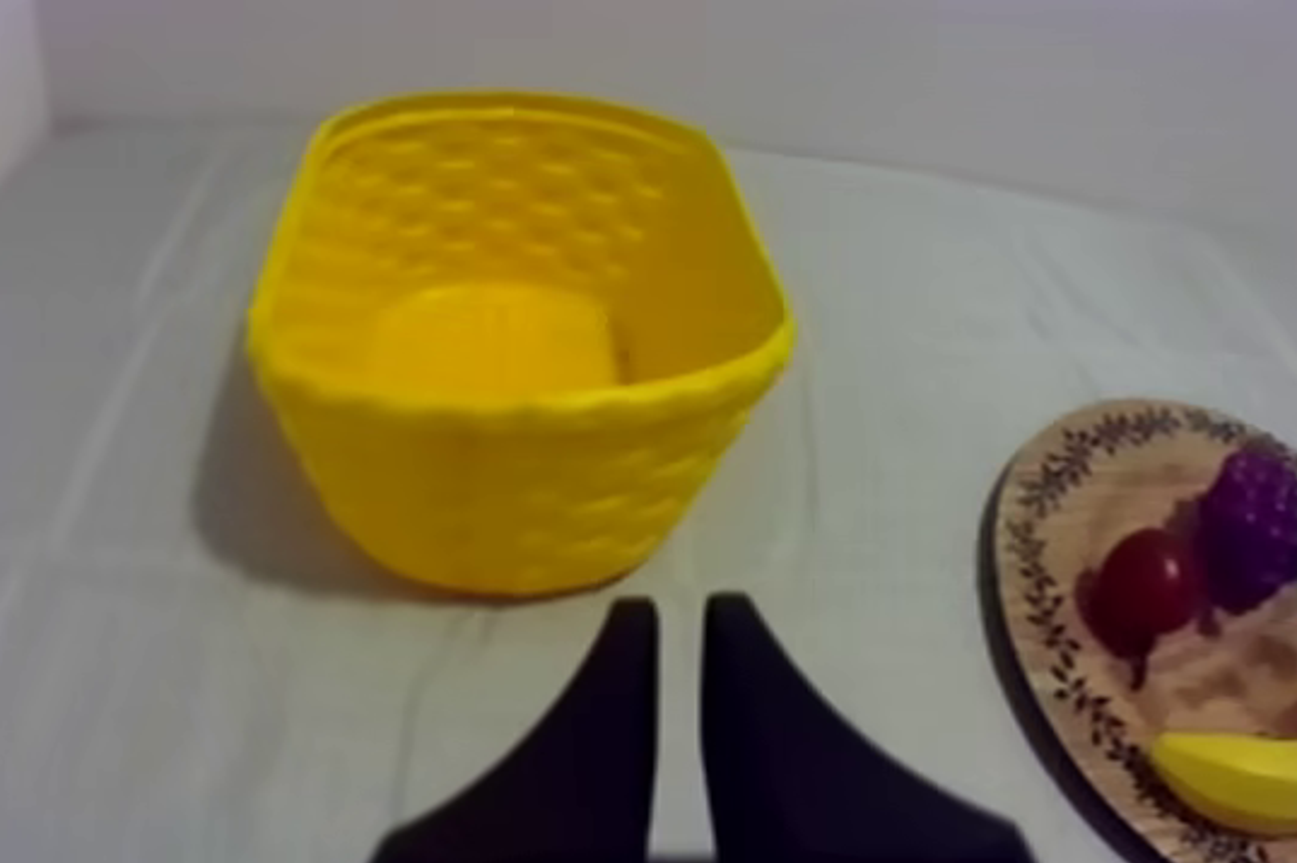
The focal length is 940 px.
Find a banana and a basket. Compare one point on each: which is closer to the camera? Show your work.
Banana: at (1278, 767), depth: about 29.6 cm
Basket: at (514, 338), depth: about 46.9 cm
Compare the depths: 29.6 < 46.9
Closer: banana
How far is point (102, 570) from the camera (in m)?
0.347
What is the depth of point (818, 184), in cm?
68.9
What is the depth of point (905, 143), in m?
0.705
